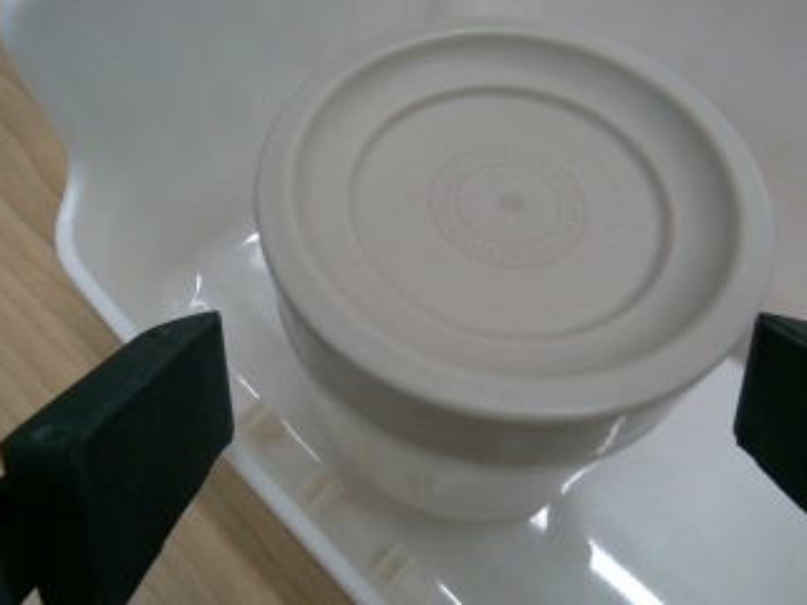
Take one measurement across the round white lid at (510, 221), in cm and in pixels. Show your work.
Real span ≈ 7.5 cm
Opposite edges: (258, 221), (770, 221)
Apparent span = 770 - 258 = 512 px
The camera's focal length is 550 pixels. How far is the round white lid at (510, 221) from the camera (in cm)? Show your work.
Depth = focal length * real span / apparent span = 550 * 7.5 / 512 = 8.1 cm
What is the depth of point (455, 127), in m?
0.097
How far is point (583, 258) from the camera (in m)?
0.084
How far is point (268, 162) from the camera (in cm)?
8.4
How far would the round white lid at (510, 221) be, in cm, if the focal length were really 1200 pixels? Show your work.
Depth = focal length * real span / apparent span = 1200 * 7.5 / 512 = 17.6 cm
